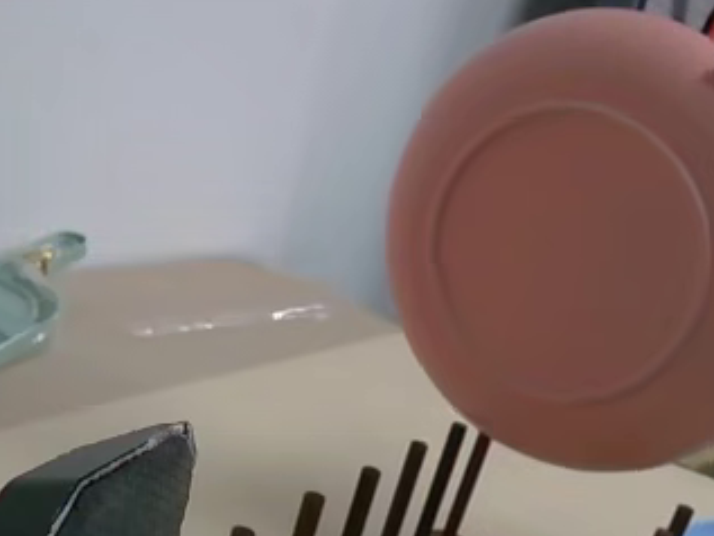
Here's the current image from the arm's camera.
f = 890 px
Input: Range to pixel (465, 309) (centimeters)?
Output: 37.1 cm
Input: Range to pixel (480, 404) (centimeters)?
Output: 37.4 cm
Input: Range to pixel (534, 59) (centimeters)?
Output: 33.7 cm
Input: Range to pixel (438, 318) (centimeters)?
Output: 37.9 cm
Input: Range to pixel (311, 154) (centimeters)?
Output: 96.1 cm
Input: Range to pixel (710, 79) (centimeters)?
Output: 31.9 cm
